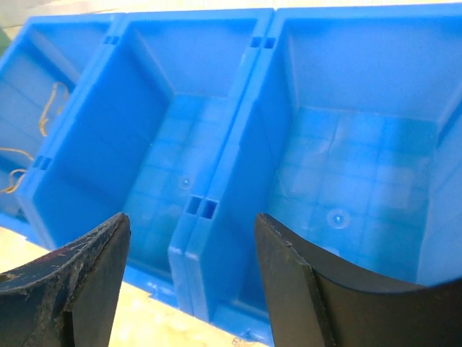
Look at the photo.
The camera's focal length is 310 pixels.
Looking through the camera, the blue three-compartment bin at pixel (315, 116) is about 32 centimeters away.
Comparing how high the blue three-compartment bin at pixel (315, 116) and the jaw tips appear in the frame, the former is higher.
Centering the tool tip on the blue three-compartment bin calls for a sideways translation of 12 centimeters right.
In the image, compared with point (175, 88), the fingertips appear lower.
